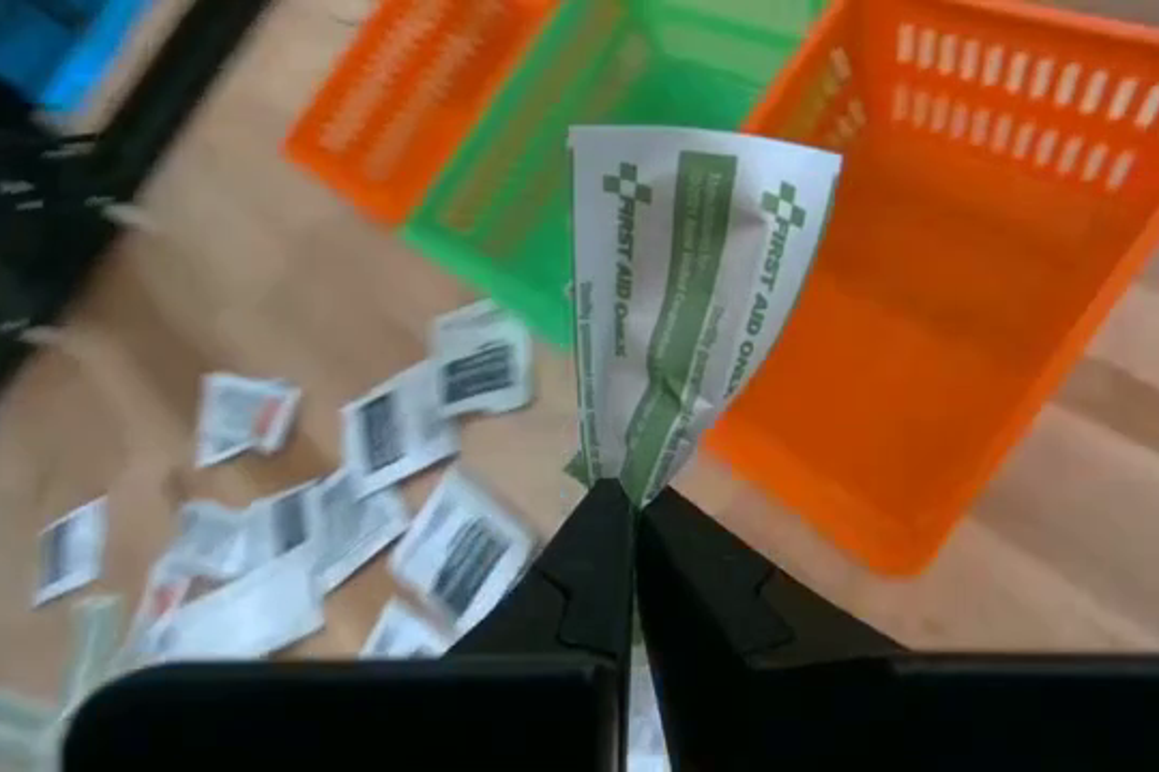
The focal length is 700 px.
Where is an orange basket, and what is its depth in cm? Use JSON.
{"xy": [1029, 125], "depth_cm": 21.5}
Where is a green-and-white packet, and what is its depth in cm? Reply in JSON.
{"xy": [700, 202], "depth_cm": 10.0}
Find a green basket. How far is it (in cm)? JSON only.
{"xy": [662, 63], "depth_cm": 31.1}
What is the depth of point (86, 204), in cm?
48.8
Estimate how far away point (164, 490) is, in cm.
38.7
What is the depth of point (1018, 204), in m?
0.228
